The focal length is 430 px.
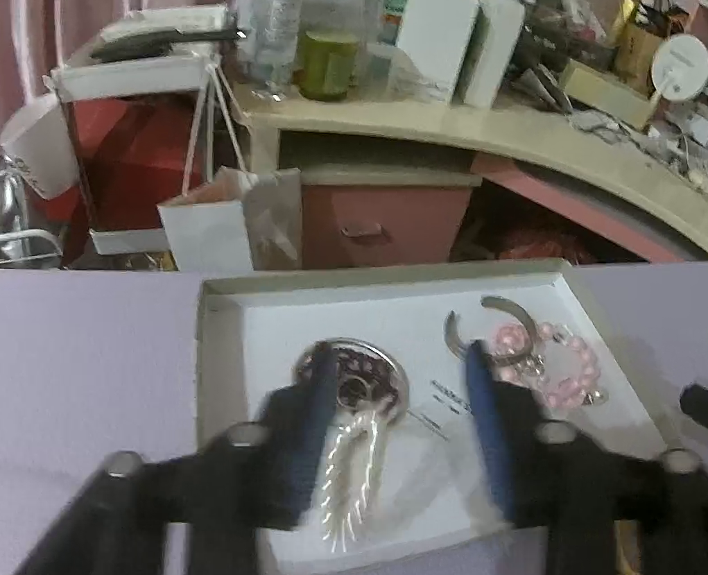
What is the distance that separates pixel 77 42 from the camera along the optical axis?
2.018 ft

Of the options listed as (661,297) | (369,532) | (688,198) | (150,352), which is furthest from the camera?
(688,198)

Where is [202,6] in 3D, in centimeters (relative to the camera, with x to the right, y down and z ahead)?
(-31.5, -53.5, 66.6)

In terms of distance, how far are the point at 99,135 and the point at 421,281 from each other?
0.50 metres

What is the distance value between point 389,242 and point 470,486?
22.28 inches

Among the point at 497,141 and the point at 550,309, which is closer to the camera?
the point at 550,309

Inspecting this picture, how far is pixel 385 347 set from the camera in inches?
11.30

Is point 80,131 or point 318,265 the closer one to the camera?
point 80,131

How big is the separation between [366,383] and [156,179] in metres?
0.43

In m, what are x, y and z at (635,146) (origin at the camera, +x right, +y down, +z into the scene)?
(0.582, -0.286, 0.711)

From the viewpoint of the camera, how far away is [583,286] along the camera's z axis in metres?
0.32

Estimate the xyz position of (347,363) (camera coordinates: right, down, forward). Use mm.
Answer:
(-4, 48, 269)

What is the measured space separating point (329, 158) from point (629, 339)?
48.8cm

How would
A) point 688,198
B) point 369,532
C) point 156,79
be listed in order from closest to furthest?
point 369,532 < point 156,79 < point 688,198

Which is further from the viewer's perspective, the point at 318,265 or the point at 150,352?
the point at 318,265

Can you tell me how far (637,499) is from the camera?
0.06m

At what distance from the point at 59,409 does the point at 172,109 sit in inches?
21.51

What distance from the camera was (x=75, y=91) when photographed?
1.293 ft

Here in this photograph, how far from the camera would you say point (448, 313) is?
1.026 feet

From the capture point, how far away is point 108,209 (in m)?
0.54

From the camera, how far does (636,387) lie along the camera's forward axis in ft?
0.87

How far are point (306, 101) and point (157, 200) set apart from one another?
0.825 feet

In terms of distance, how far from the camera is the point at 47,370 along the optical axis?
0.751 feet
